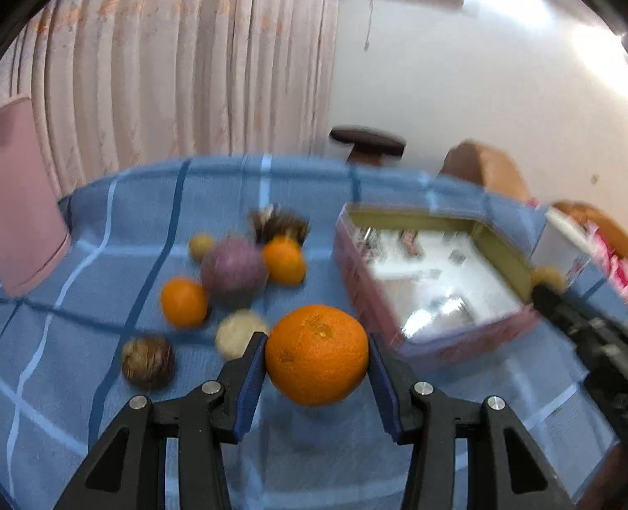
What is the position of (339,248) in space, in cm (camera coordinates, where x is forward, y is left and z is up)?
(22.9, -2.3, 0.6)

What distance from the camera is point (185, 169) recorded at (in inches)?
10.79

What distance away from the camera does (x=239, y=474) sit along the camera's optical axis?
92 millimetres

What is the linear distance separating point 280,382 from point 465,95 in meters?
2.557

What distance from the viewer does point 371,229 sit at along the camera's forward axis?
262 mm

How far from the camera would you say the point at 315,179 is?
0.288 meters

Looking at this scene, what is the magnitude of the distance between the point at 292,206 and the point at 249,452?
23.7 cm

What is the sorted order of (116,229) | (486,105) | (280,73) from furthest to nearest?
(486,105) > (280,73) > (116,229)

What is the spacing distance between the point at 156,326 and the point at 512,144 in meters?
2.707

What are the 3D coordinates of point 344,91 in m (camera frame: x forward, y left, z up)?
(2.093, -0.288, 1.581)

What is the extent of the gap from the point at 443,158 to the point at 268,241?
2438mm

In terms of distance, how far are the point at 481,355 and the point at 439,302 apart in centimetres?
6.4

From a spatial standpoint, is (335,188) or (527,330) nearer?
(527,330)

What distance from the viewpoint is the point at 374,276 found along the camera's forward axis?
0.533ft

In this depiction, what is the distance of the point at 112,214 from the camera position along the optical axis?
0.246 meters

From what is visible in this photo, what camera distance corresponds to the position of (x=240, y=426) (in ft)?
0.200

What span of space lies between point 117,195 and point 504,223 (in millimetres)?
540

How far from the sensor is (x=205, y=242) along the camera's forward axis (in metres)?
0.221

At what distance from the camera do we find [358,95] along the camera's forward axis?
6.793ft

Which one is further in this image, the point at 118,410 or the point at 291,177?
the point at 291,177

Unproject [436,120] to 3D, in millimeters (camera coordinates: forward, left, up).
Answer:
(1916, -1116, 1259)

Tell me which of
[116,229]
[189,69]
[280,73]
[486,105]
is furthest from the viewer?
[486,105]
